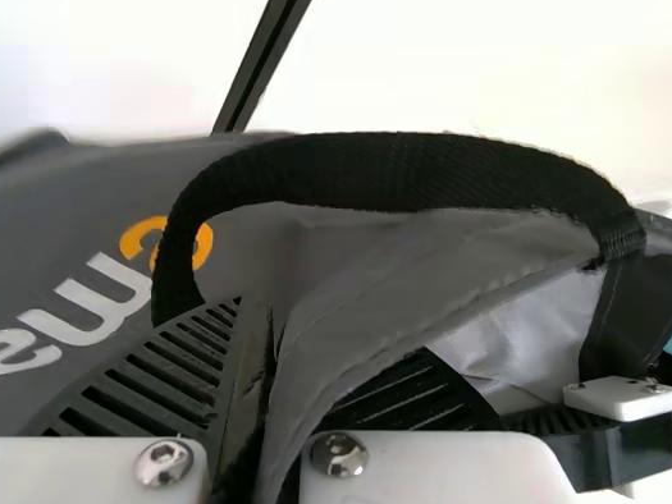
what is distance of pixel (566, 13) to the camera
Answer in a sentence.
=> The camera sees pixel (566, 13) at a depth of 63.4 cm.
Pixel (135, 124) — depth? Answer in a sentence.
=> The distance between the lens and pixel (135, 124) is 42.3 cm.
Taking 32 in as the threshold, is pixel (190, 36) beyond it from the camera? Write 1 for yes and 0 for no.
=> 0
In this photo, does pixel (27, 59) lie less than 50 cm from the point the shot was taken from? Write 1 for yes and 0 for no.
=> 1
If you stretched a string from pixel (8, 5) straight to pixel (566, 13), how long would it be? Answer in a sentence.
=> The distance separating pixel (8, 5) and pixel (566, 13) is roughly 61.2 cm.
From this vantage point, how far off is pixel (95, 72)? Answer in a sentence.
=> Along the camera's viewing axis, pixel (95, 72) is 35.4 cm out.
